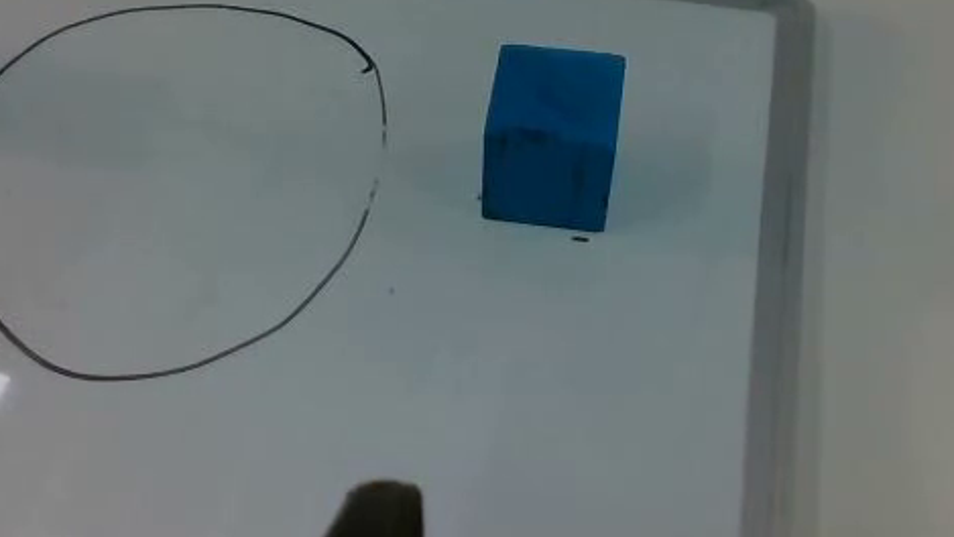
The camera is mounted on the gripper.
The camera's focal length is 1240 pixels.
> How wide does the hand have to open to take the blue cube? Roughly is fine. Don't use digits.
Two inches
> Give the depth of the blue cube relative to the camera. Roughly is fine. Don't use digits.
Eighteen inches
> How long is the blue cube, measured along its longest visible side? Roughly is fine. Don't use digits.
Three inches
